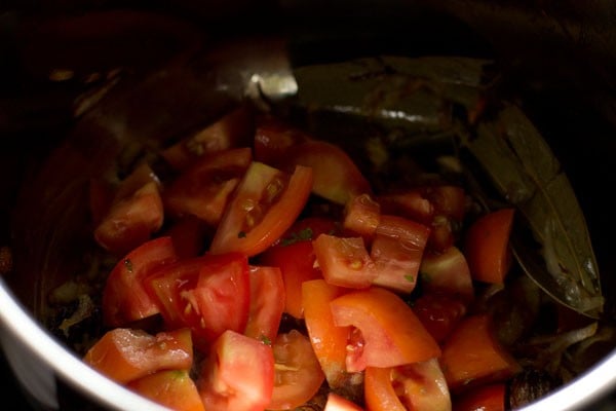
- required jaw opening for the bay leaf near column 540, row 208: 2.8 centimeters
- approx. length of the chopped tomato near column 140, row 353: 3.4 centimeters
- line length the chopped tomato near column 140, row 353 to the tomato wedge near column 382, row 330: 7.5 centimeters
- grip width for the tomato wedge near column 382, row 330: 2.6 centimeters
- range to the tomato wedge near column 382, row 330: 37.3 centimeters
